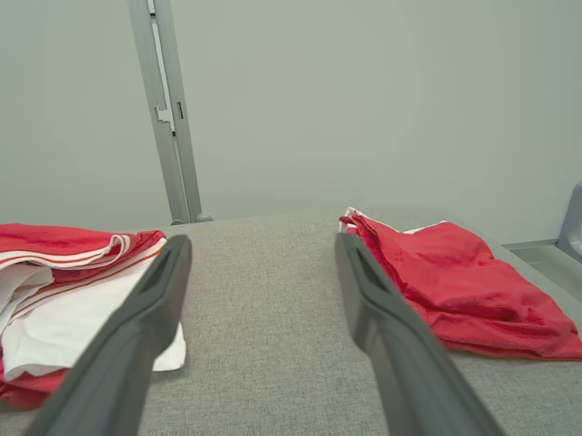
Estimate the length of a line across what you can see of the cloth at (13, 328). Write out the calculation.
True span ≈ 13.9 cm
Endpoints: (10, 402), (19, 224)
Span in pixels = sqrt((19 - 10)^2 + (402 - 224)^2) = 178 px
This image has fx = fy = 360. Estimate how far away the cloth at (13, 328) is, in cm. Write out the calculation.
Distance = focal length * true span / span in pixels = 360 * 13.9 / 178 = 28.1 cm
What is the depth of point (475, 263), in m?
0.355
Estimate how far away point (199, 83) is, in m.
0.753
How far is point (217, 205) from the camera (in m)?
0.873
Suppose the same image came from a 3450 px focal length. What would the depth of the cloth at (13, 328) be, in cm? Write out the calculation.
Distance = focal length * true span / span in pixels = 3450 * 13.9 / 178 = 269.4 cm
